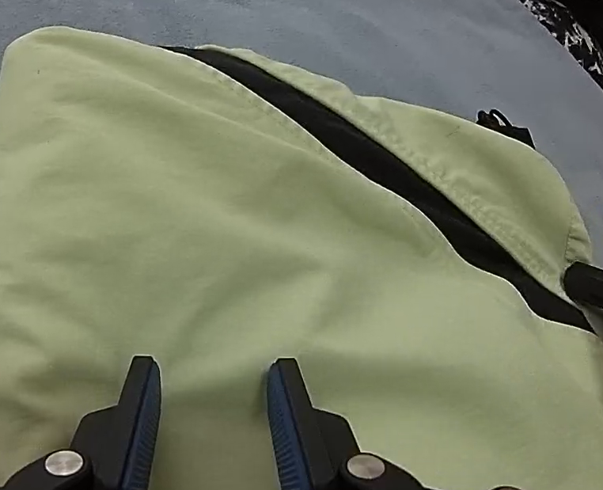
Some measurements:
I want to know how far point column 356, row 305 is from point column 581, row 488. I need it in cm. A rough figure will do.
around 12 cm
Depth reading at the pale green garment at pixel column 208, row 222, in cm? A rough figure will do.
around 13 cm
